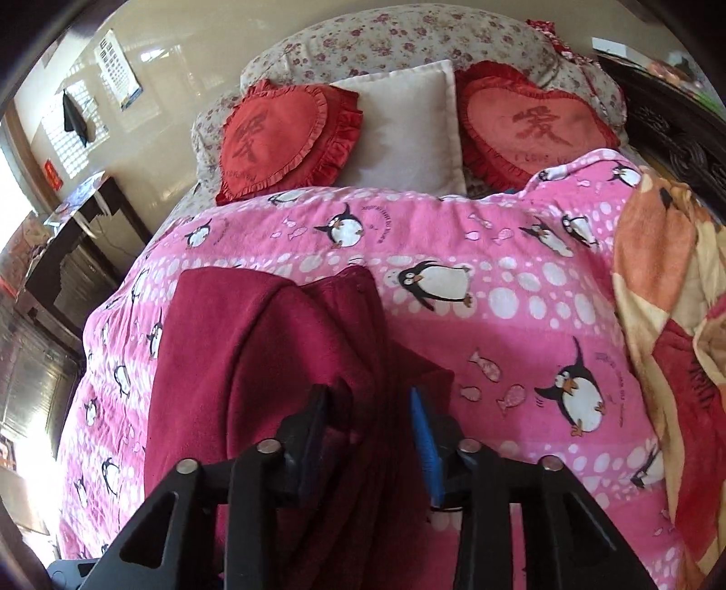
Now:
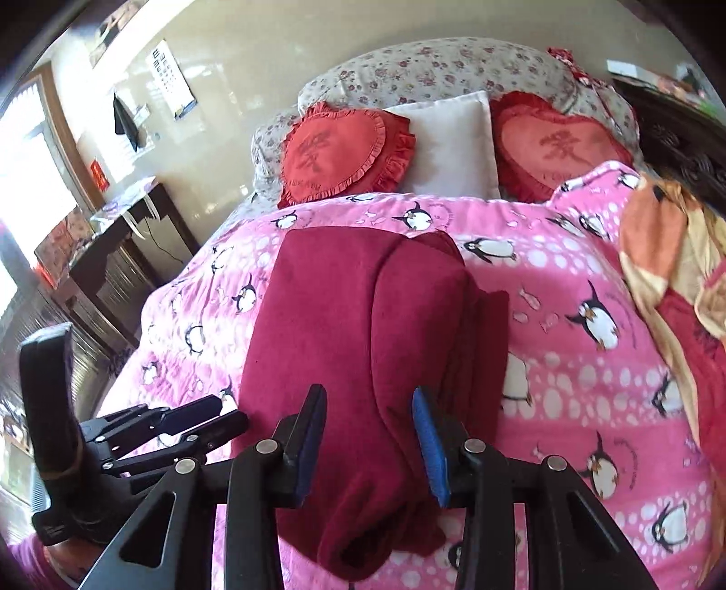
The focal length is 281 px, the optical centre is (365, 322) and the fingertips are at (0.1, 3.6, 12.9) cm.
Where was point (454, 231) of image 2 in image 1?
[389, 250]
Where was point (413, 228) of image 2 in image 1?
[337, 244]
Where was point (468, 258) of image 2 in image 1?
[401, 301]
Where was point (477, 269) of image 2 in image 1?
[412, 320]
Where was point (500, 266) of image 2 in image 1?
[446, 316]
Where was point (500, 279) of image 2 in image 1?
[445, 338]
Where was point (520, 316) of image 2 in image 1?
[470, 391]
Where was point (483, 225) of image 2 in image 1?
[431, 239]
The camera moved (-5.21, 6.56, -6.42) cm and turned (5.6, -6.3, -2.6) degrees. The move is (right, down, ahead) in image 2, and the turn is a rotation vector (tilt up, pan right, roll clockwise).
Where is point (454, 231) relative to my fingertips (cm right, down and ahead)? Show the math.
Match in image 1: (389, 250)
Lens distortion: too large to triangulate
Depth ~ 29.7 cm
Right of the camera ~ 10.2 cm
Down from the camera ~ -10.4 cm
Offset = (right, down, depth) - fingertips = (10.2, -10.4, 29.7) - (0.1, 3.6, 12.9) = (10.1, -14.0, 16.8) cm
Between the fingers? no
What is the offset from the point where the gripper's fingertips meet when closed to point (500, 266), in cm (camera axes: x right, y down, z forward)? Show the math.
Match in image 1: (446, 316)
Lens distortion: too large to triangulate
Depth ~ 22.7 cm
Right of the camera ~ 12.1 cm
Down from the camera ~ -5.0 cm
Offset = (right, down, depth) - fingertips = (12.1, -5.0, 22.7) - (0.1, 3.6, 12.9) = (12.0, -8.6, 9.8) cm
Between the fingers? no
